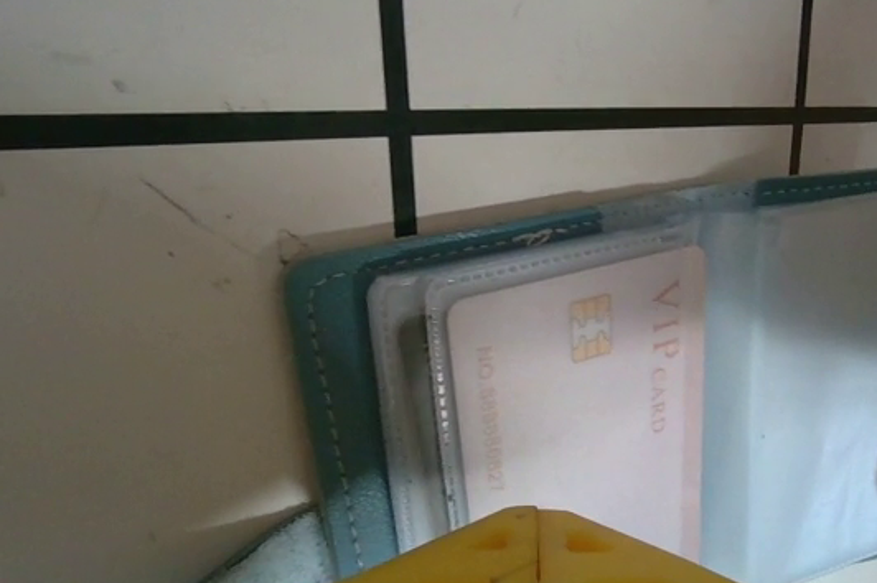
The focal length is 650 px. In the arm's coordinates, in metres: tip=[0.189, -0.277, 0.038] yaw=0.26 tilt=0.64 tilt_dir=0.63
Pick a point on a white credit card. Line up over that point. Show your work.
White credit card: at (577, 368)
Spot straight below the gripper: (466, 485)
Gap right in the image ~ 0.022 m
Gap up in the image ~ 0.017 m
Image right, in the arm's axes = (cos(yaw), sin(yaw)) = (cos(0.26), sin(0.26)) = (0.966, 0.257)
Image up, in the arm's axes = (-sin(yaw), cos(yaw)) = (-0.257, 0.966)
Move = gap right * image right + gap up * image up = 0.022 * (0.966, 0.257) + 0.017 * (-0.257, 0.966) = (0.017, 0.022) m
Goal = tip + move = (0.189, -0.277) + (0.017, 0.022) = (0.206, -0.255) m
Distance to move = sqrt(0.017**2 + 0.022**2) = 0.028 m
Lined up already (within 0.02 m)? 0.028 >= 0.02, so no
